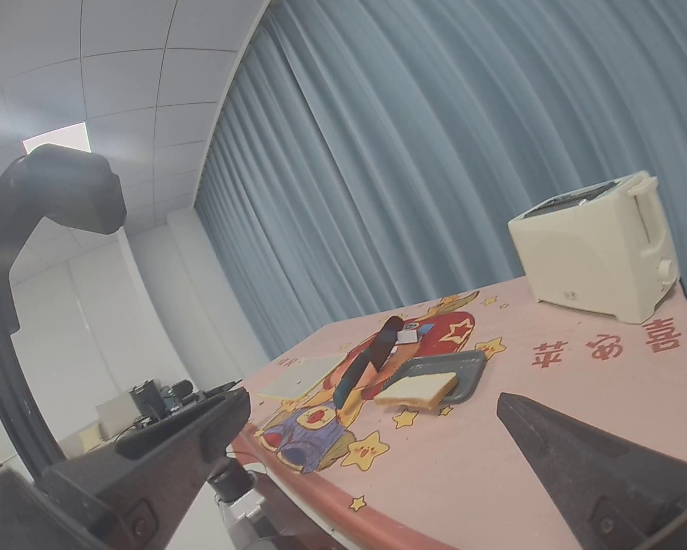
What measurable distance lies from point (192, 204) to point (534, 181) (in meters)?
4.491

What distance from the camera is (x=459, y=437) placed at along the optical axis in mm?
246

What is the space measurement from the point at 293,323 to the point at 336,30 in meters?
2.527

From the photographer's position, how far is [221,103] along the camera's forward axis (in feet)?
7.146

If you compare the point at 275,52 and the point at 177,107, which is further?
the point at 177,107

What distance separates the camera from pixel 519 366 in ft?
0.961

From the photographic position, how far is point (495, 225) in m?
0.980

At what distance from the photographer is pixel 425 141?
1.053m

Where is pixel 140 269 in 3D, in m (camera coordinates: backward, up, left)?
(-3.490, 0.059, 3.073)

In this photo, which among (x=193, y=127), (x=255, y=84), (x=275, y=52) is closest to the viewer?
(x=275, y=52)

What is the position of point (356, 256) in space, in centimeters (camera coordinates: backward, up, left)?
(-165.3, 11.8, -8.2)

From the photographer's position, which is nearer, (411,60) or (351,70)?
(411,60)

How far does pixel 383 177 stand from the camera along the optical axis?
1.288 meters

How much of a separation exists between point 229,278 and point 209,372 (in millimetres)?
1441

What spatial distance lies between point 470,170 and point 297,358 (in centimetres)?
99.8

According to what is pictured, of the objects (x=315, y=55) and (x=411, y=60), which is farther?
(x=315, y=55)

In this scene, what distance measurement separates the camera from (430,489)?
20.4 centimetres

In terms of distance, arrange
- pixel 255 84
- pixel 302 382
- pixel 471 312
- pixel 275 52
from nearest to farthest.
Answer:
pixel 471 312, pixel 302 382, pixel 275 52, pixel 255 84

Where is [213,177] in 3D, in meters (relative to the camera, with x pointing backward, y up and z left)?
(-2.950, 1.160, 1.592)

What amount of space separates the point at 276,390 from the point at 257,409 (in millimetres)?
79

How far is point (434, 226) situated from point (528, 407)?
4.030 feet

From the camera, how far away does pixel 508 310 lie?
0.450m

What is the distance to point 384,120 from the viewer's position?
114.6 centimetres
